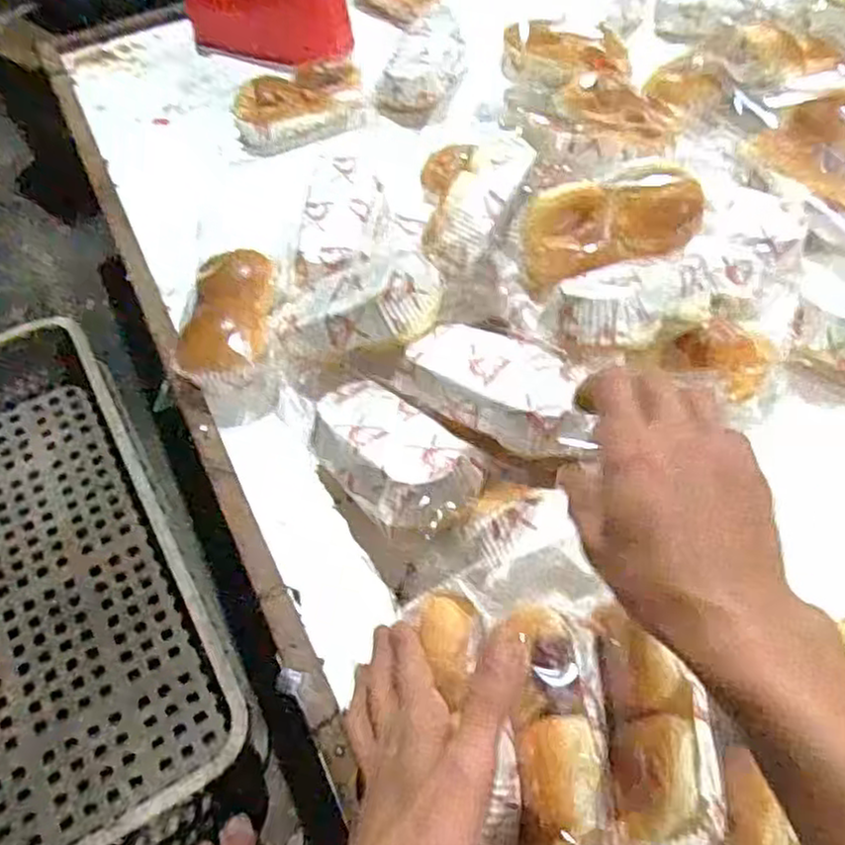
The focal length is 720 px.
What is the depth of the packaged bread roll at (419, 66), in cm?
80.1
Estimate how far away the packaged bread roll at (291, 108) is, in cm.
75.6
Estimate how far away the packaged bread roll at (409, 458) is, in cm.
48.4
